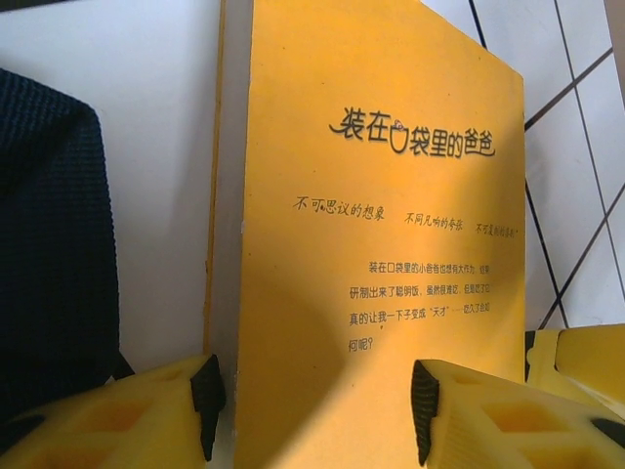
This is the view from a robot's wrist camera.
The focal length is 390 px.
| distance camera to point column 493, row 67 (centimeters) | 15.4 |
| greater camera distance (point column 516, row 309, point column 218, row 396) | point column 516, row 309 |
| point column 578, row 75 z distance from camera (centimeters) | 25.7 |
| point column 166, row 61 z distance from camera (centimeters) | 9.4 |
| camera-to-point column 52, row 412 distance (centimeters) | 6.5 |
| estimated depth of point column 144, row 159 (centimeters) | 9.1 |
